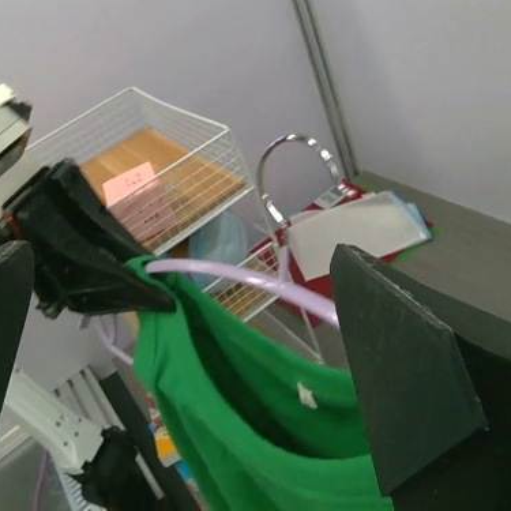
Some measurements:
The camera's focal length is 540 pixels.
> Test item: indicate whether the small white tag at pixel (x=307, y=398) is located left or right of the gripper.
Right
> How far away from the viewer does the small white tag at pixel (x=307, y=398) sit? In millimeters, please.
About 317 mm
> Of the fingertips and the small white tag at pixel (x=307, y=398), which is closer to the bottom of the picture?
The small white tag at pixel (x=307, y=398)
